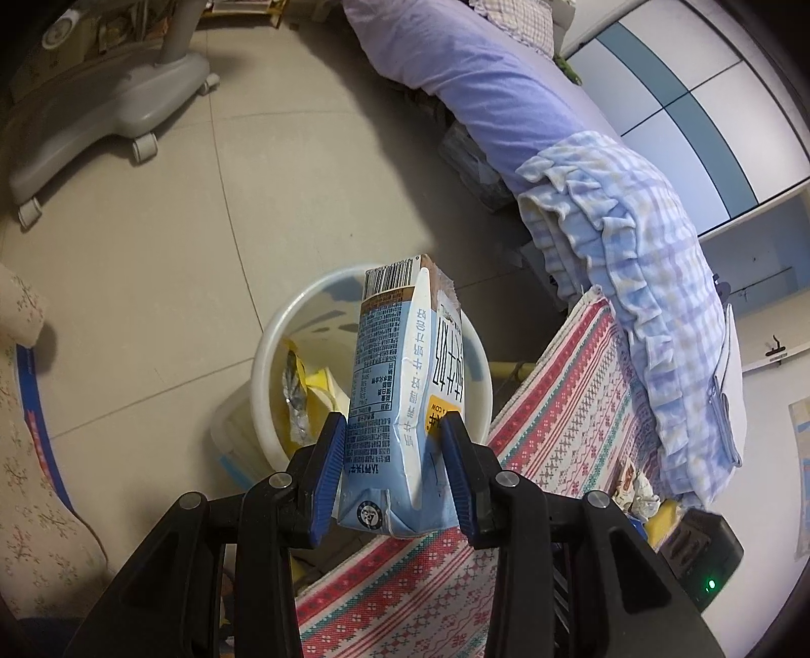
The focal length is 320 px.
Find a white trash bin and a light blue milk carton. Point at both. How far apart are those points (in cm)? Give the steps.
White trash bin: at (283, 323), depth ≈ 18.5 cm
Light blue milk carton: at (400, 384), depth ≈ 9.7 cm
Offset across the image ≈ 7.4 cm
Depth offset = 18.5 - 9.7 = 8.8 cm
Total distance = sqrt(offset across the image^2 + depth offset^2) = sqrt(7.4^2 + 8.8^2) = 11.5 cm
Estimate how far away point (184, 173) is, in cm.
46.3
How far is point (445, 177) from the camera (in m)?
0.795
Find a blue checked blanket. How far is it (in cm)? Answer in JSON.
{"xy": [633, 283], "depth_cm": 35.0}
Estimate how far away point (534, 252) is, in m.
0.827
